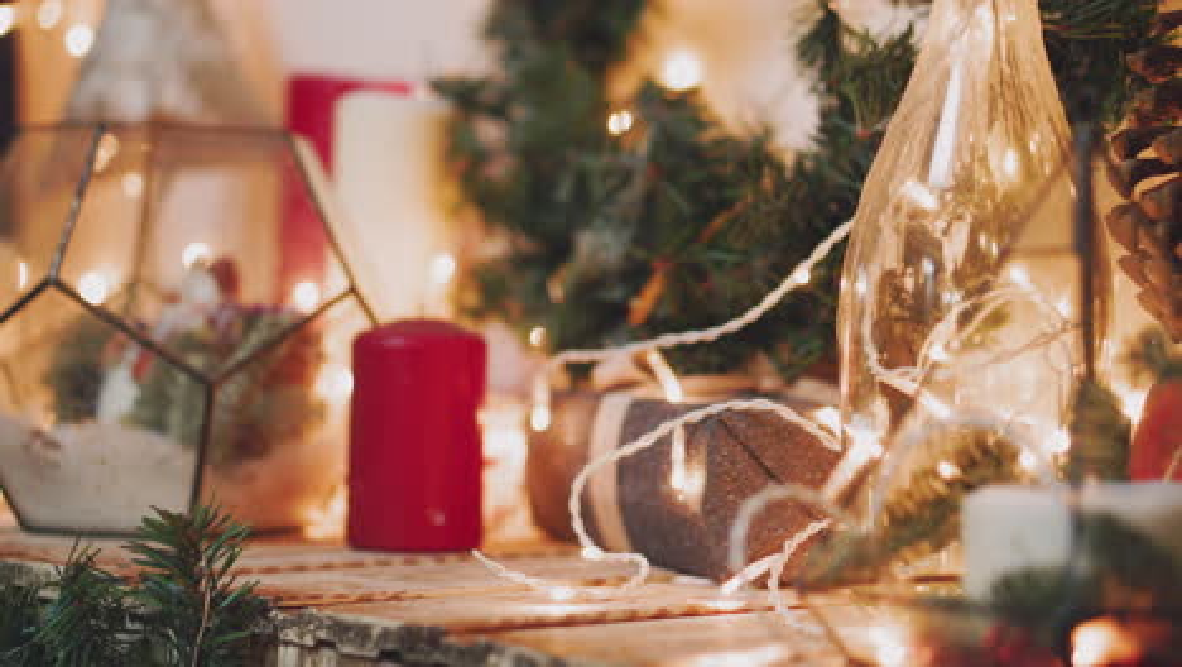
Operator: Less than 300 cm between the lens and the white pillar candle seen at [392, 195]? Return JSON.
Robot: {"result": true}
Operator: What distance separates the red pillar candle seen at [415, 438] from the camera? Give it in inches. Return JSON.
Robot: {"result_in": 32.4}
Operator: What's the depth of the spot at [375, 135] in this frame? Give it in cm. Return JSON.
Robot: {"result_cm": 102.6}
